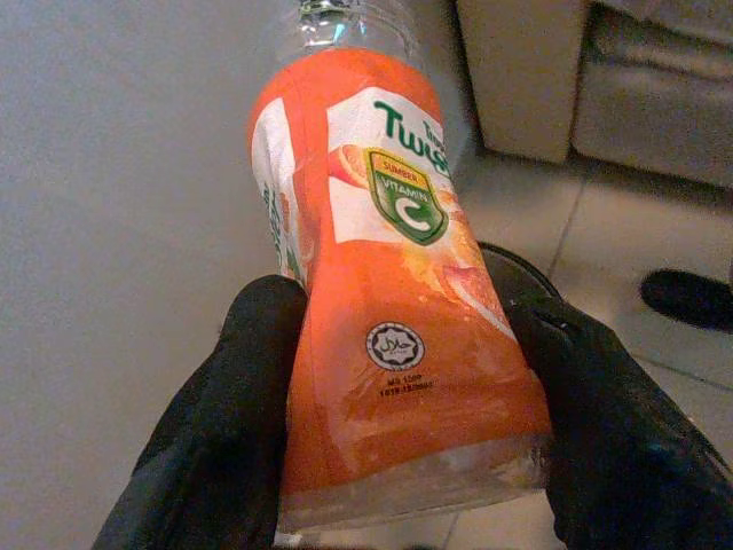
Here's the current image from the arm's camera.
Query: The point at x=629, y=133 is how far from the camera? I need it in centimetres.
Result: Approx. 59.6 centimetres
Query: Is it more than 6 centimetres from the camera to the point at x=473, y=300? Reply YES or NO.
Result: YES
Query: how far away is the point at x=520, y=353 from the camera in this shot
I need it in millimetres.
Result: Approx. 80 millimetres
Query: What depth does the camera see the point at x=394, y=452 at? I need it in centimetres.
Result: Approx. 6.6 centimetres
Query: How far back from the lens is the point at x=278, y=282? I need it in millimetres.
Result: Approx. 88 millimetres
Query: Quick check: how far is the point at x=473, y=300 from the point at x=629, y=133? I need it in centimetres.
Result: Approx. 63.6 centimetres
